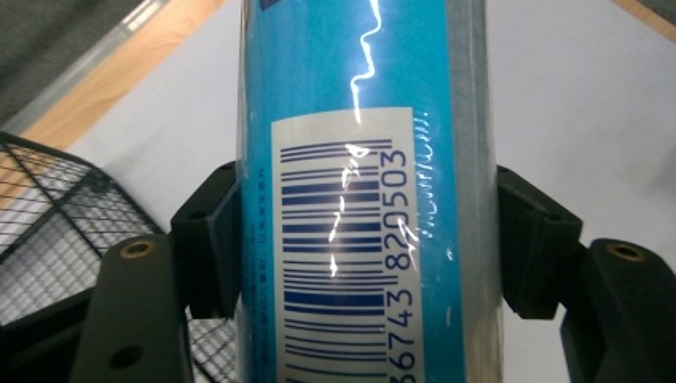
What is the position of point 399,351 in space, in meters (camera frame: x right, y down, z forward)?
(0.011, 0.030, 0.064)

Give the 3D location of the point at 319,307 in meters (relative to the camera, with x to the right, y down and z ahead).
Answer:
(-0.004, 0.022, 0.067)

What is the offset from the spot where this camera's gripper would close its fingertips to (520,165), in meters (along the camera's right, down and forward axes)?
(0.150, -0.025, 0.191)

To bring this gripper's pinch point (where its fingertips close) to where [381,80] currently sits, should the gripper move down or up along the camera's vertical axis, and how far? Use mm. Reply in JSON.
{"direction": "up", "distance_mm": 24}

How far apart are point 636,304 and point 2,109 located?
4.255 feet

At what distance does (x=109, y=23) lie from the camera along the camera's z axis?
0.95 m

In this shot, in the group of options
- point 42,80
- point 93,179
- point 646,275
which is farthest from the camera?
point 42,80

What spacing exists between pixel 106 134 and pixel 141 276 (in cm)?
30.5

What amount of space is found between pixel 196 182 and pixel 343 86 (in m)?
0.27

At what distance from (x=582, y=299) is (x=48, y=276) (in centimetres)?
36.1

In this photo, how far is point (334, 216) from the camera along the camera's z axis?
0.07 metres

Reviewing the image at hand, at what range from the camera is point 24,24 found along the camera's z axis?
0.94 meters

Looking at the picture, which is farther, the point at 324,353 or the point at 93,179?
the point at 93,179

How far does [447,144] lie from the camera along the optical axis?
0.229 feet

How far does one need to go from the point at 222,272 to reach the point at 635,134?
37.7cm

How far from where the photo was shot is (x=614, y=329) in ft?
0.18

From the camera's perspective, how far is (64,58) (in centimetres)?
92.9

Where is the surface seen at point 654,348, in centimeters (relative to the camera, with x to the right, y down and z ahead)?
(4.6, 2.3, 5.0)

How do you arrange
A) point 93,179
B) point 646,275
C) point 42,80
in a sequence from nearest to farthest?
point 646,275, point 93,179, point 42,80

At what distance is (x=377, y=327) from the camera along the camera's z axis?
2.55 inches

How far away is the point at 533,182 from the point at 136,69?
375 mm

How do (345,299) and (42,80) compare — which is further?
(42,80)

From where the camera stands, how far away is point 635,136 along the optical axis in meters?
0.31

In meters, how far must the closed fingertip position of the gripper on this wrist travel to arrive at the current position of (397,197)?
0.04

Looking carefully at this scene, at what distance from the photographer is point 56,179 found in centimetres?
29.6

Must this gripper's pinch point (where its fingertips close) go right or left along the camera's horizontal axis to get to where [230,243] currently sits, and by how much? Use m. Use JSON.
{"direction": "left", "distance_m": 0.036}

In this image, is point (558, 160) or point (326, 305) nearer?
point (326, 305)
